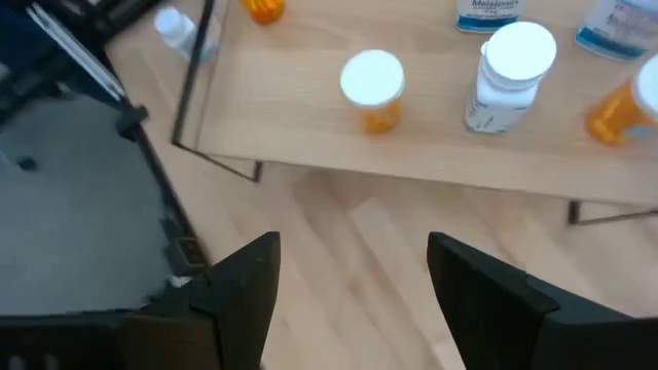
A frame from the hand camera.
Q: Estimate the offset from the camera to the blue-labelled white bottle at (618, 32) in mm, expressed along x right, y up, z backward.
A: [213, 112, -241]
